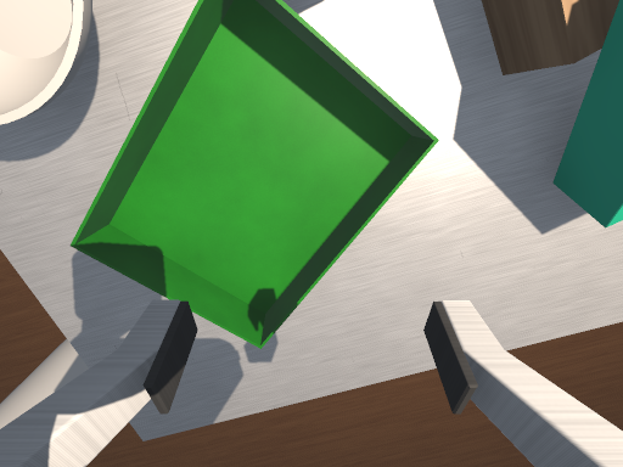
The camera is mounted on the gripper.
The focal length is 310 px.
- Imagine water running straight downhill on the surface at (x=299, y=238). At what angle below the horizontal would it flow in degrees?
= 0
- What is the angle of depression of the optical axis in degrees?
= 68
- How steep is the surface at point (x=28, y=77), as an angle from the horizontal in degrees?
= 49
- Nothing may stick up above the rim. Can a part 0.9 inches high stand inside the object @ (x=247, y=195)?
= Yes
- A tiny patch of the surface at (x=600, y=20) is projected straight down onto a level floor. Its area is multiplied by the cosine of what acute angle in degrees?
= 0
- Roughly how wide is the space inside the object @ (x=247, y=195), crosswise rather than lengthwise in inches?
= 5.4
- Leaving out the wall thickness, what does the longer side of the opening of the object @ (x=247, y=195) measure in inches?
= 7.1
